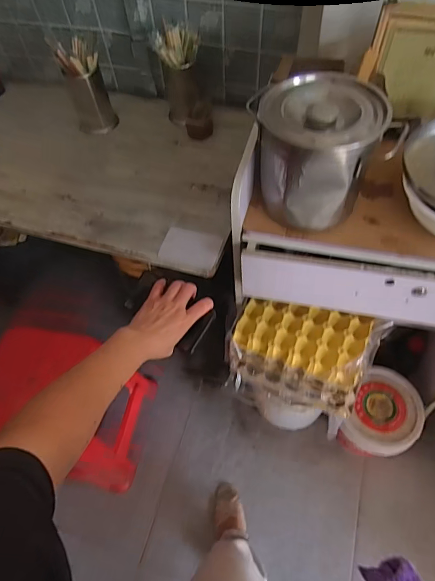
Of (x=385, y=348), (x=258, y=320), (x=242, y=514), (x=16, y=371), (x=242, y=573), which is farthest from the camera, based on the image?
(x=385, y=348)

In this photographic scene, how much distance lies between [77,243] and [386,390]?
3.179ft

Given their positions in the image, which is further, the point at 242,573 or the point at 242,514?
the point at 242,514

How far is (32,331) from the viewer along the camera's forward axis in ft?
3.52

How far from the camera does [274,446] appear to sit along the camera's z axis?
128.8cm

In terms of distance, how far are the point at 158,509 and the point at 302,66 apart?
4.257 feet

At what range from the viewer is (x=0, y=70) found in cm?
127.6

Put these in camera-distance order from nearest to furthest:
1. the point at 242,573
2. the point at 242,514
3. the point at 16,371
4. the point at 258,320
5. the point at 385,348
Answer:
the point at 242,573, the point at 258,320, the point at 16,371, the point at 242,514, the point at 385,348

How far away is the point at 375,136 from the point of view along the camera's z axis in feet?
1.94

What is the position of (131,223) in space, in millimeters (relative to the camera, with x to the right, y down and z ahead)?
(-203, -158, 890)

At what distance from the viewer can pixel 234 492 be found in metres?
1.21

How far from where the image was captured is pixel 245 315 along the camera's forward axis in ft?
3.08

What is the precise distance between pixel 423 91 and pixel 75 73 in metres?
0.82

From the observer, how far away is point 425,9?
0.64 metres

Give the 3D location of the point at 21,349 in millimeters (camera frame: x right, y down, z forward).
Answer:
(-550, 165, 1054)

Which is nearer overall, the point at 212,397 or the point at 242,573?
the point at 242,573

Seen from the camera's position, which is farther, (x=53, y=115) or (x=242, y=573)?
(x=53, y=115)

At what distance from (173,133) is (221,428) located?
0.98 meters

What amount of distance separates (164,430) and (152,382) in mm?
179

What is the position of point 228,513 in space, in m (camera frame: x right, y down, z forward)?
(0.034, 0.688, 1.162)

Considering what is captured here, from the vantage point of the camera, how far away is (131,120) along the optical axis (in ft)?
3.71

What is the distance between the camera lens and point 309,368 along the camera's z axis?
0.85 meters

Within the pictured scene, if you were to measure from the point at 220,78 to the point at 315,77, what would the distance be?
533mm
